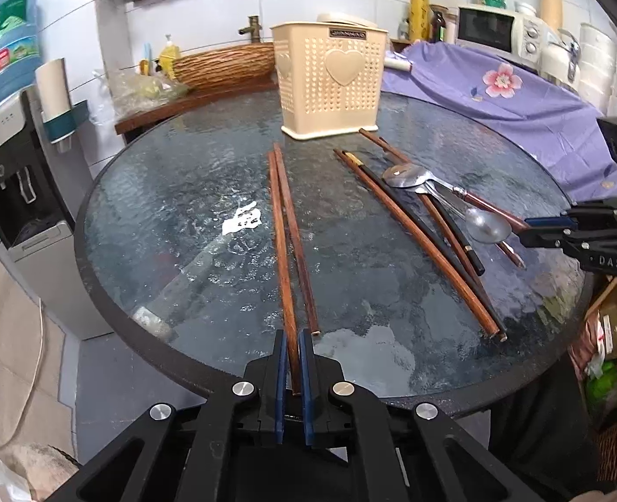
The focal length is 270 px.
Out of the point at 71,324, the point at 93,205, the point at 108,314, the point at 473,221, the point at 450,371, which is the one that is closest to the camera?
the point at 450,371

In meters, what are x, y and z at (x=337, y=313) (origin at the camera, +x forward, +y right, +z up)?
(0.144, 0.016, -0.034)

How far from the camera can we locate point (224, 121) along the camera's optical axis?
42.0cm

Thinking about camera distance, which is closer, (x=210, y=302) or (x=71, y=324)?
(x=210, y=302)

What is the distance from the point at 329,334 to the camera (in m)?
0.135

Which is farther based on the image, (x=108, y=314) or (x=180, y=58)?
(x=180, y=58)

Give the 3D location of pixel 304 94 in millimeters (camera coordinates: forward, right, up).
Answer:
(284, -3, 189)

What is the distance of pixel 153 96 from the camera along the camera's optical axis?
659 millimetres

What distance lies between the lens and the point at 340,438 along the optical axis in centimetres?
5.9

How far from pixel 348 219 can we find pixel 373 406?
15.6 cm

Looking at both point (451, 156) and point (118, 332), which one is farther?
point (451, 156)

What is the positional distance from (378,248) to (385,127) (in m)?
0.289

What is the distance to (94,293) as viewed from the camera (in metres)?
0.150

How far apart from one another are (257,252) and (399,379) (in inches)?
4.70

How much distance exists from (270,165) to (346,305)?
7.30 inches

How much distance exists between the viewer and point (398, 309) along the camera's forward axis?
14.5cm

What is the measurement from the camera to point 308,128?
0.320 m

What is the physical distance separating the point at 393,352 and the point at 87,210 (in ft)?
1.125

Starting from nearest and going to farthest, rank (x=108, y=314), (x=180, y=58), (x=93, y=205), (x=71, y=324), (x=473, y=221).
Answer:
(x=108, y=314), (x=473, y=221), (x=93, y=205), (x=180, y=58), (x=71, y=324)

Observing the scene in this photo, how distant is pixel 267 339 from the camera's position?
133 millimetres

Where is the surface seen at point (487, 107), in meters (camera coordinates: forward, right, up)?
(0.673, 0.618, 0.501)

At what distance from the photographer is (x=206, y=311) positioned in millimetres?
145

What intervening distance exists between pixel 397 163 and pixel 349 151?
59 millimetres
